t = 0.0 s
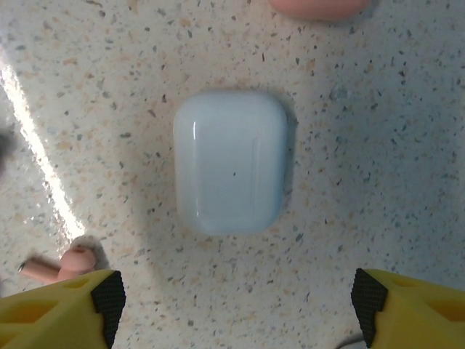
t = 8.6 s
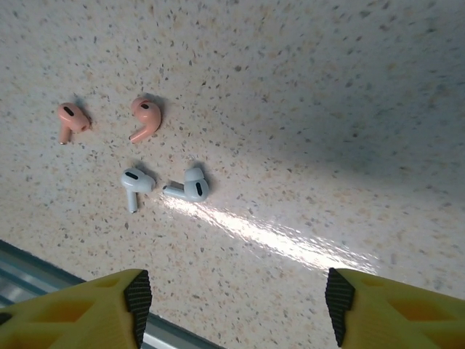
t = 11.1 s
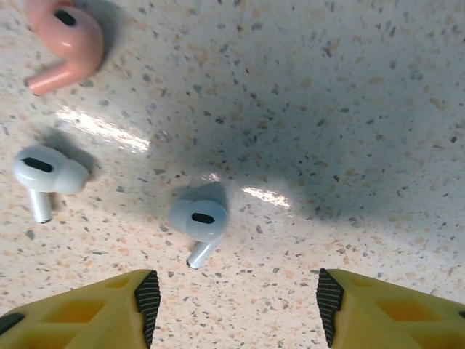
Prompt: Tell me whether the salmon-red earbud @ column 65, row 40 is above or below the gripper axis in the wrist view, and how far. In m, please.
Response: Up: 0.072 metres

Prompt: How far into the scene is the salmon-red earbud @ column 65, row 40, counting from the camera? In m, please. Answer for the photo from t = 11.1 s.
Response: 0.074 metres

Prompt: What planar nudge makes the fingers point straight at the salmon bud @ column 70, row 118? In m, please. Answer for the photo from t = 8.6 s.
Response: Left: 0.115 metres, up: 0.022 metres

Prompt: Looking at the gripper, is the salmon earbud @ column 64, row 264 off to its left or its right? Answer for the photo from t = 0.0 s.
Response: Left

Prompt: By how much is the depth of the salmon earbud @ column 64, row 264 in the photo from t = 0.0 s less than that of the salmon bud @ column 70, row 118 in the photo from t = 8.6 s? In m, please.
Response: 0.075 metres

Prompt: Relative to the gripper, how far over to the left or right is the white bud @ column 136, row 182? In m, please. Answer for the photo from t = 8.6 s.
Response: Left: 0.066 metres

